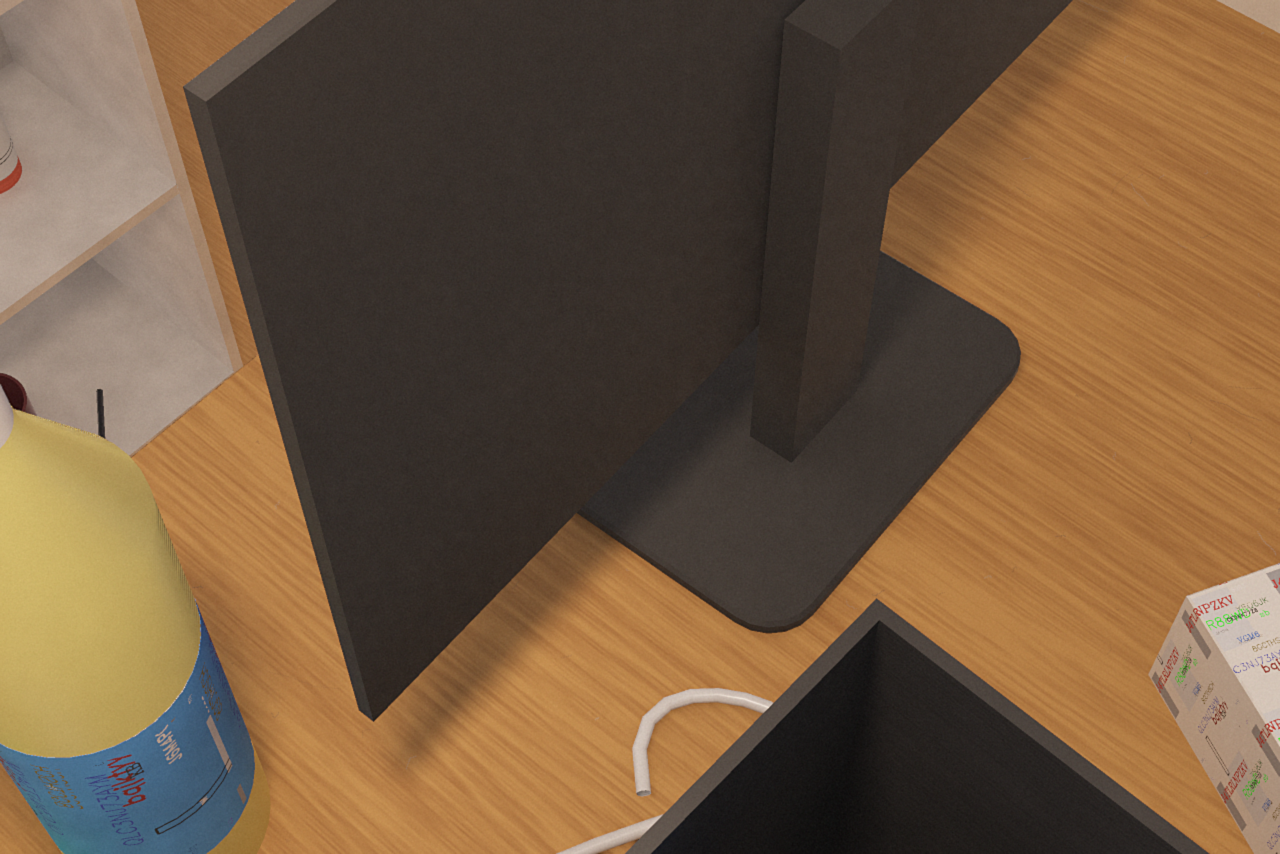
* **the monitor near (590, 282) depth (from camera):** 67.4cm
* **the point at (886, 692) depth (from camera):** 64.1cm
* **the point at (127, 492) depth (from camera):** 61.0cm
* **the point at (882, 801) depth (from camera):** 70.3cm
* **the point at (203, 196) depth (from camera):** 207.1cm
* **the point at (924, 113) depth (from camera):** 86.6cm
